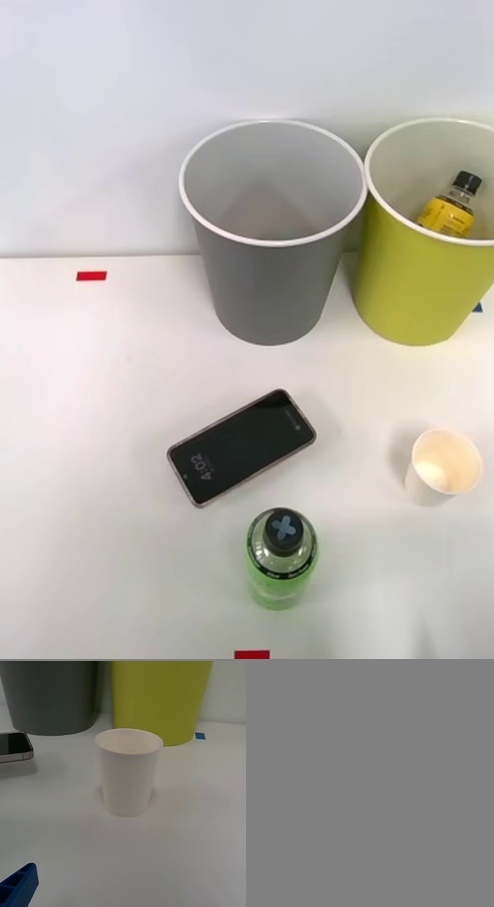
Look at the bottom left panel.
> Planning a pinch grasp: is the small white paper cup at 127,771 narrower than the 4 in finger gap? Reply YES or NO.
YES
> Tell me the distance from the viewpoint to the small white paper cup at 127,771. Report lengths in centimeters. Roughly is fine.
29
